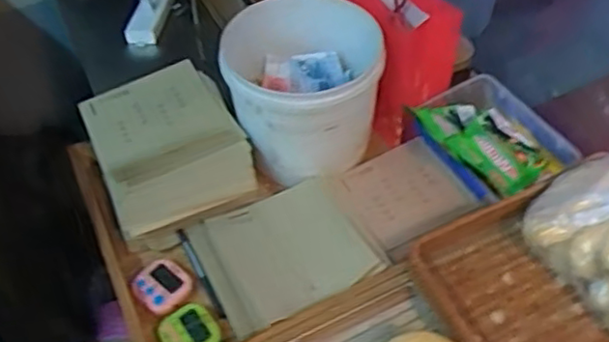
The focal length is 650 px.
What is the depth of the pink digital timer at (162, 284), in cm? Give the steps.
Endpoints: (145, 307), (184, 268)
True span ≈ 6.7 cm
Span in the image = √((184 − 145)² + (307 − 268)²) = 55 px
Depth = focal length × true span ÷ span in the image = 650 × 6.7 ÷ 55 = 79.2 cm
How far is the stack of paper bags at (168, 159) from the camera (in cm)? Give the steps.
Endpoints: (106, 185), (243, 130)
True span ≈ 20.7 cm
Span in the image = √((243 − 106)² + (185 − 130)²) = 148 px
Depth = focal length × true span ÷ span in the image = 650 × 20.7 ÷ 148 = 90.9 cm
